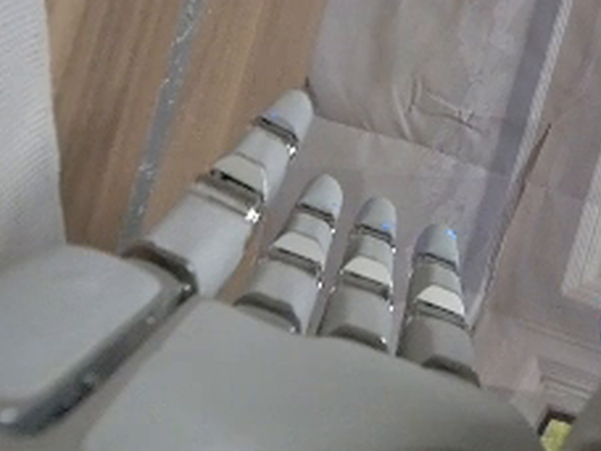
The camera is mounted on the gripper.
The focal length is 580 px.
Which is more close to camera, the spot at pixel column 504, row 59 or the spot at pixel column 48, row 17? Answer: The spot at pixel column 48, row 17
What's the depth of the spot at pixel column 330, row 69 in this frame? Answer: 20.6 inches
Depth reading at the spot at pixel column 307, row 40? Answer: 18.9 inches
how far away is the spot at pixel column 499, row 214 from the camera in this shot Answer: 19.1 inches
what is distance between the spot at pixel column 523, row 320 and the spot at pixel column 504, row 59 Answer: 8.3 inches
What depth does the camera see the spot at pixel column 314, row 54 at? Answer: 20.7 inches
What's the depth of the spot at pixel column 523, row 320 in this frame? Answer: 19.0 inches
